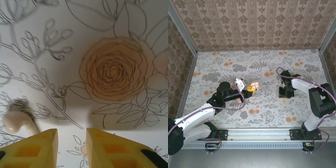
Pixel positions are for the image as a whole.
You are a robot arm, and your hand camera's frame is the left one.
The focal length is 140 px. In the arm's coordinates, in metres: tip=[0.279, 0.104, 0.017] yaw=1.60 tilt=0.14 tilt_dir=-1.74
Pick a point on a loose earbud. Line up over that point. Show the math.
Loose earbud: pixel (16, 121)
Where the gripper would land: (73, 126)
Offset right in the image ≈ -0.038 m
Offset up in the image ≈ 0.007 m
Image right, in the arm's axes = (cos(yaw), sin(yaw)) = (cos(1.60), sin(1.60)) = (-0.029, 1.000)
Image up, in the arm's axes = (-sin(yaw), cos(yaw)) = (-1.000, -0.029)
Move = offset right × image right + offset up × image up = -0.038 × (-0.029, 1.000) + 0.007 × (-1.000, -0.029) = (-0.006, -0.038) m
Goal = tip + move = (0.279, 0.104) + (-0.006, -0.038) = (0.273, 0.066) m
Length of the move = √((-0.006)² + (-0.038)²) = 0.038 m
Lined up before the move (within 0.02 m)? 0.038 ≥ 0.02, so no
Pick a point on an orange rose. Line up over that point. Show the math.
Orange rose: pixel (116, 70)
Where the gripper would land: (73, 126)
Offset right in the image ≈ 0.024 m
Offset up in the image ≈ 0.043 m
Image right, in the arm's axes = (cos(yaw), sin(yaw)) = (cos(1.60), sin(1.60)) = (-0.029, 1.000)
Image up, in the arm's axes = (-sin(yaw), cos(yaw)) = (-1.000, -0.029)
Move = offset right × image right + offset up × image up = 0.024 × (-0.029, 1.000) + 0.043 × (-1.000, -0.029) = (-0.044, 0.023) m
Goal = tip + move = (0.279, 0.104) + (-0.044, 0.023) = (0.235, 0.127) m
Length of the move = √((-0.044)² + 0.023²) = 0.050 m
Lined up before the move (within 0.02 m)? 0.050 ≥ 0.02, so no
